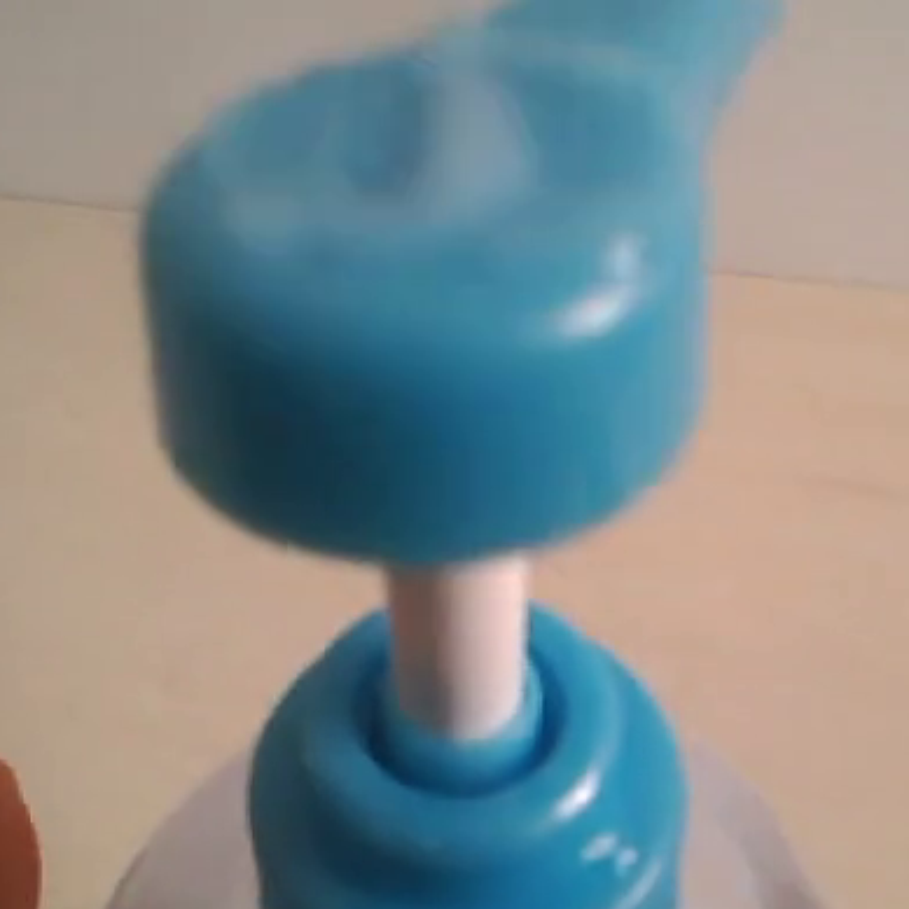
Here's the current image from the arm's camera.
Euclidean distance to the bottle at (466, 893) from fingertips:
0.03 metres
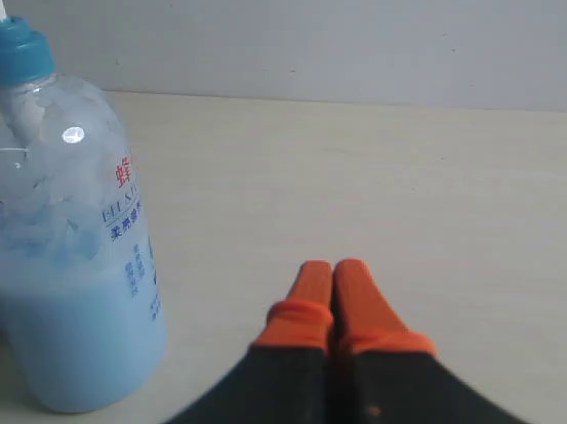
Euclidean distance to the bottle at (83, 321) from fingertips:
0.21 metres
